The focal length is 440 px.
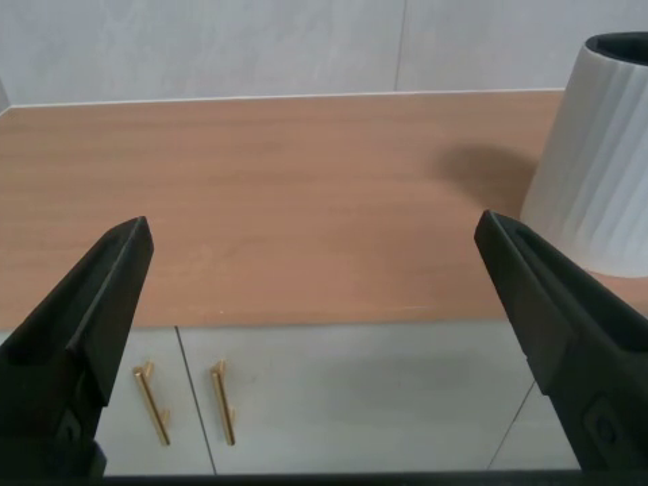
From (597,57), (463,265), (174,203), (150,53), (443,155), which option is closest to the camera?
(597,57)

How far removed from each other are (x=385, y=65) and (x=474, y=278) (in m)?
0.572

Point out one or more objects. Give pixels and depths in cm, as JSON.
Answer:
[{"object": "knife holder", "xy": [636, 149], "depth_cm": 38.6}]

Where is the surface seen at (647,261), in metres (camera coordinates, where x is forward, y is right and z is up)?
(0.439, 0.303, -0.017)

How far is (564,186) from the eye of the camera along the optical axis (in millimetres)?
442

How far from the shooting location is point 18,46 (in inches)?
30.76

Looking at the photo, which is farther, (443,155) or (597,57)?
(443,155)

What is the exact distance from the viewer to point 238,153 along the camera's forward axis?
2.220 ft

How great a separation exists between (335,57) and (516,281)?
819 millimetres

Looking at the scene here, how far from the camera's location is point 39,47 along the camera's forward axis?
30.98 inches

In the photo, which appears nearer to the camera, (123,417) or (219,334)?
(219,334)

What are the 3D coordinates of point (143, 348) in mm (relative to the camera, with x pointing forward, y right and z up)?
(420, -180, -105)

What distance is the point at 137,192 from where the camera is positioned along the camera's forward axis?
57.5cm

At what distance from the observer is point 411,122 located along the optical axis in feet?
2.558

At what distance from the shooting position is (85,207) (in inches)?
21.50

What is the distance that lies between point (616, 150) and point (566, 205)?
0.068 metres

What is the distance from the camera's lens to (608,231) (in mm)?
430

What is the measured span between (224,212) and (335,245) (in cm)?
14.9
